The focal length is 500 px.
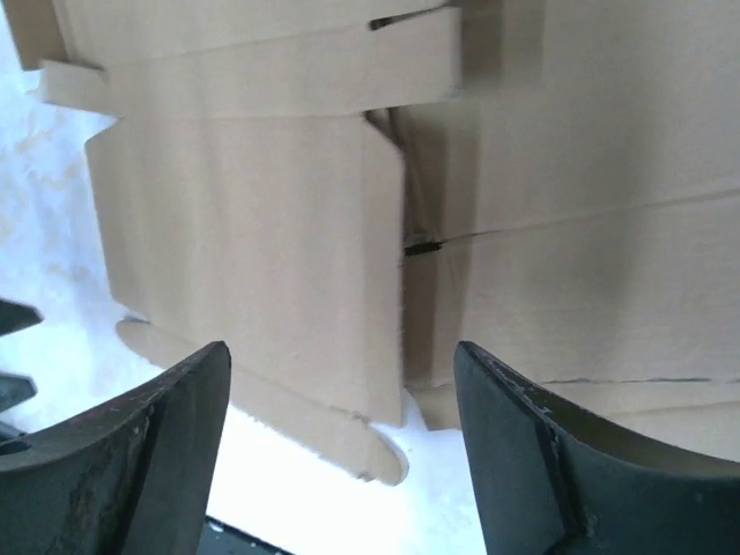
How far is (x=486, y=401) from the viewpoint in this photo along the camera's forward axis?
11.5 cm

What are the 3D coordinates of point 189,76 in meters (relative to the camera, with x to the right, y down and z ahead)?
(-0.096, -0.106, 0.260)

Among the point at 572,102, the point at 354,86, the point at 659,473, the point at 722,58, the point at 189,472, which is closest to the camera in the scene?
the point at 659,473

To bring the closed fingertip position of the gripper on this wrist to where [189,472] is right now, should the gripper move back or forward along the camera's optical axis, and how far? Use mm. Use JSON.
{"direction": "back", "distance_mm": 42}

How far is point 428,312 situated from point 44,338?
36.9 cm

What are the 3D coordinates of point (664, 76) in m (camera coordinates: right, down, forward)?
(0.081, -0.055, 0.140)

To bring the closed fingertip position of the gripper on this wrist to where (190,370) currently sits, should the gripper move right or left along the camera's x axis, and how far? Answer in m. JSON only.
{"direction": "left", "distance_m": 0.032}

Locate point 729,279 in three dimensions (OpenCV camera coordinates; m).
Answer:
(0.104, 0.001, 0.147)

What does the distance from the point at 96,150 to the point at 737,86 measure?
329mm

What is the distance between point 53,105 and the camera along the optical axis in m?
0.324

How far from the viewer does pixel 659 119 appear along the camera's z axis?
0.143 meters

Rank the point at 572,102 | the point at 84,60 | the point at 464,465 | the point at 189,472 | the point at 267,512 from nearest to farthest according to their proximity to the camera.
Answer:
the point at 189,472
the point at 572,102
the point at 464,465
the point at 84,60
the point at 267,512

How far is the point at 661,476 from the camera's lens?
52mm

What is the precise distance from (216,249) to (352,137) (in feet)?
0.433

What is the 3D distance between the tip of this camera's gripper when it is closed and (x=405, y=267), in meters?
0.057

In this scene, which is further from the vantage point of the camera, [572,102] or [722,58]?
[572,102]

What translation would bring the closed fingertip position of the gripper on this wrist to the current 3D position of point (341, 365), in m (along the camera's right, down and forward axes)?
(-0.004, 0.018, 0.074)

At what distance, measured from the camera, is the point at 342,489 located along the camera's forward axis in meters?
0.290

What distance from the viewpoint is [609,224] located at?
15.9cm

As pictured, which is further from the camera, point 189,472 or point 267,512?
point 267,512

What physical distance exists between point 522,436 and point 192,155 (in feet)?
0.800

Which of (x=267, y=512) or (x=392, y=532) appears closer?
(x=392, y=532)

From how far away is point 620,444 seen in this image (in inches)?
2.96

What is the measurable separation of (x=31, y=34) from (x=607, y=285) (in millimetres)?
333

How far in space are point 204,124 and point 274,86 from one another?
78 millimetres

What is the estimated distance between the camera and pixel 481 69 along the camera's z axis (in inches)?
6.46

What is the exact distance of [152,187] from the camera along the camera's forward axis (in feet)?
0.981
